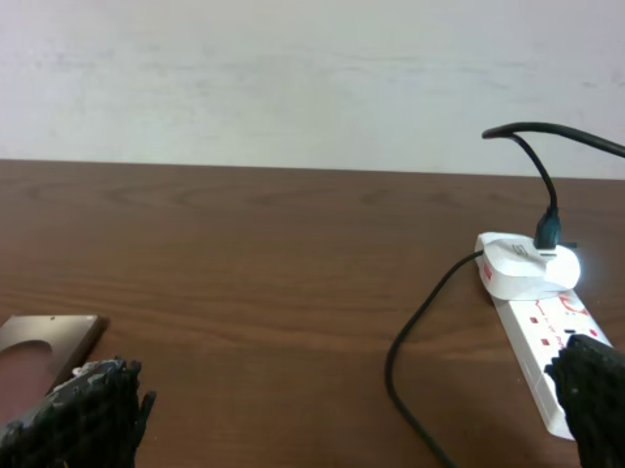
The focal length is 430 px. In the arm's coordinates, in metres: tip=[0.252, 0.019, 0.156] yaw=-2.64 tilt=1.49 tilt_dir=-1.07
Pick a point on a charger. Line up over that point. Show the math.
Charger: pixel (526, 265)
Going straight down, the gripper lands: below the picture
Error right in the picture ≈ 0.156 m
Error up in the picture ≈ 0.216 m
Picture right, in the arm's axes = (cos(yaw), sin(yaw)) = (cos(-2.64), sin(-2.64)) = (-0.877, -0.481)
Picture up, in the arm's axes = (-sin(yaw), cos(yaw)) = (0.481, -0.877)
Move = error right × picture right + error up × picture up = 0.156 × (-0.877, -0.481) + 0.216 × (0.481, -0.877) = (-0.033, -0.264) m
New position = tip + move = (0.252, 0.019) + (-0.033, -0.264) = (0.219, -0.245) m
Length of the move = √((-0.033)² + (-0.264)²) = 0.266 m
Lined up before moving (within 0.02 m)? 0.266 ≥ 0.02, so no
